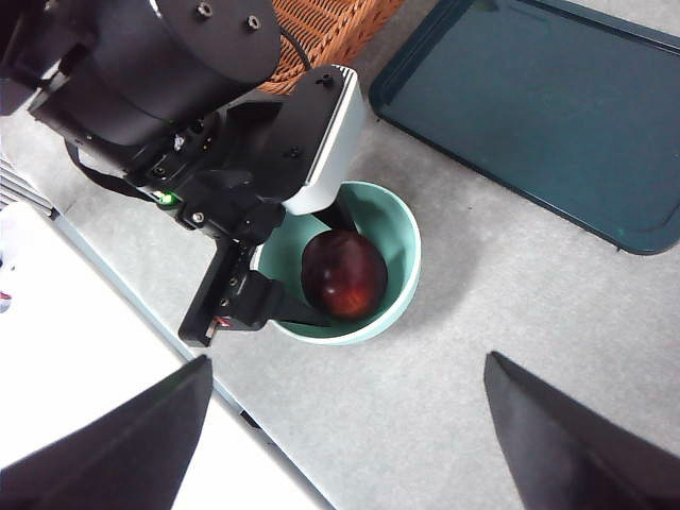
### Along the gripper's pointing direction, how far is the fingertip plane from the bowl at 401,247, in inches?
8.7 in

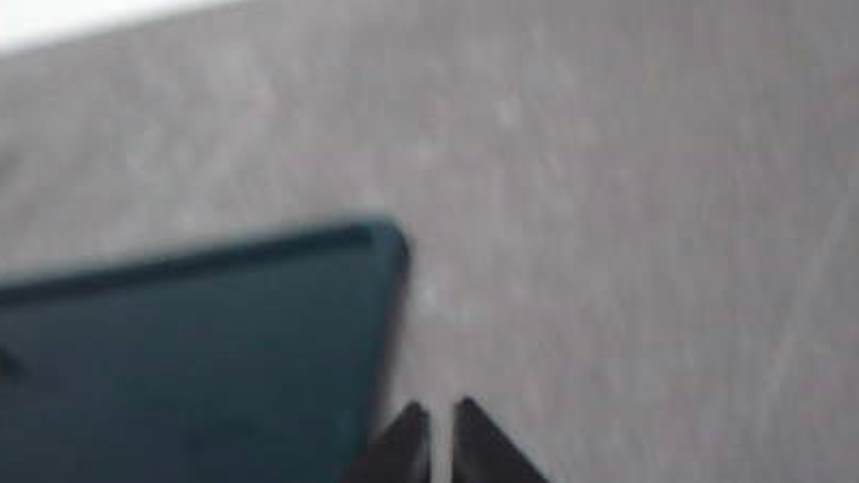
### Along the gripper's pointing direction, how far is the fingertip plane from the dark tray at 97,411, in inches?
8.1 in

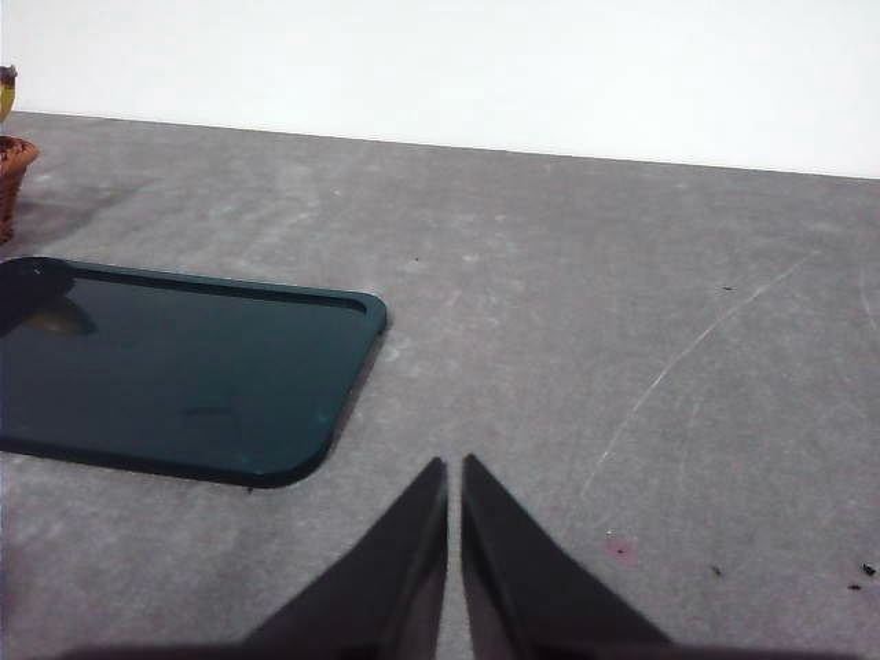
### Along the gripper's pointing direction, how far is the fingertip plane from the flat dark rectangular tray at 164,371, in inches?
7.8 in

